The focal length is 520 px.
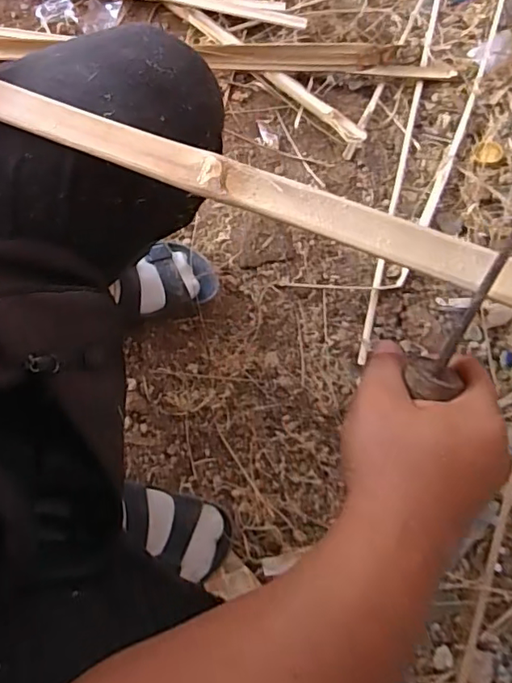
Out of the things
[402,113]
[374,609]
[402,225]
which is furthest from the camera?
[402,113]

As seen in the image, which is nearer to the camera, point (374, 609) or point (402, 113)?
point (374, 609)

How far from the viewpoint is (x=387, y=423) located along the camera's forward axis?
0.332 meters

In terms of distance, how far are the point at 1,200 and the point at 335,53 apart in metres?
0.683

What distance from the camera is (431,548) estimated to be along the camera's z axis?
0.309 m

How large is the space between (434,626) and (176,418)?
398 mm

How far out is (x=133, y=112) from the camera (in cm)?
33.6

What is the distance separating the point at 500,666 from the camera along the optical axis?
833mm

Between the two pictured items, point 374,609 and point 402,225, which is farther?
point 402,225

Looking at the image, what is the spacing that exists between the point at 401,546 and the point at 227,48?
760 mm

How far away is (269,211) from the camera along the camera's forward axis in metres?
0.332

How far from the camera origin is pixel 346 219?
0.345 meters

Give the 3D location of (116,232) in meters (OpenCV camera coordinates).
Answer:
(-0.111, -0.092, 0.391)

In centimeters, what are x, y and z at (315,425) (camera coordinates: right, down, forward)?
(6.7, 9.0, 81.1)

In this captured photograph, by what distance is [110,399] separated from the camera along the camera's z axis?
0.355 m

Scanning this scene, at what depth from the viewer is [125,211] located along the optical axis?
0.378 metres

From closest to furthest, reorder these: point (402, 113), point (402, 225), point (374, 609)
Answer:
point (374, 609), point (402, 225), point (402, 113)

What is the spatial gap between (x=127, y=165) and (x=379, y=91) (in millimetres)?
720

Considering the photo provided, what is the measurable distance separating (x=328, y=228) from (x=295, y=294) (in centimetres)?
48.5

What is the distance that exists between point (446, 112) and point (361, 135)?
0.173m

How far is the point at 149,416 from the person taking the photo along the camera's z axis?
75.3cm

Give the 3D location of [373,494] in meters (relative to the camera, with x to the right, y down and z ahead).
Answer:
(0.053, 0.067, 0.317)
